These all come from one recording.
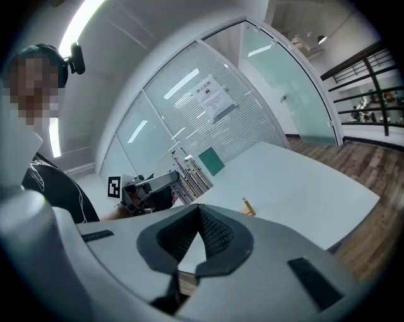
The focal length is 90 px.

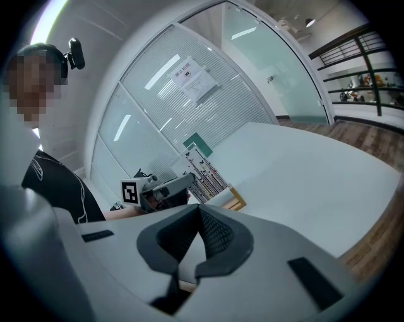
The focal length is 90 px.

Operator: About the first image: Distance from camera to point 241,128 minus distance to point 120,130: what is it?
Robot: Estimated -50.6 centimetres.
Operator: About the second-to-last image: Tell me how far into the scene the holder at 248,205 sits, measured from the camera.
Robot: It's about 25.8 centimetres away.
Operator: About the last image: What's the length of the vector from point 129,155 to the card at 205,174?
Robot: 159.0 centimetres
